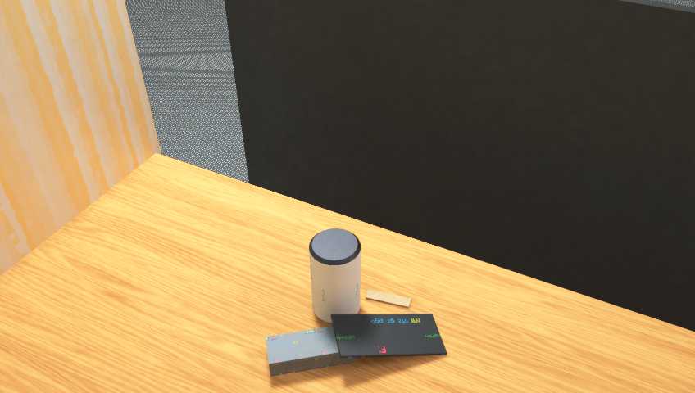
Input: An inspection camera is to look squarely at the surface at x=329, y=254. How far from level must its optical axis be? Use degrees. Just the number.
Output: 90
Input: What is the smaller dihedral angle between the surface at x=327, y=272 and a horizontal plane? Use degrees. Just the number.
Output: 90
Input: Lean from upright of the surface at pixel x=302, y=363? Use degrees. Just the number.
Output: 0
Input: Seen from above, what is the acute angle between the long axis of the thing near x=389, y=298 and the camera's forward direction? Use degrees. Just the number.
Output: 73
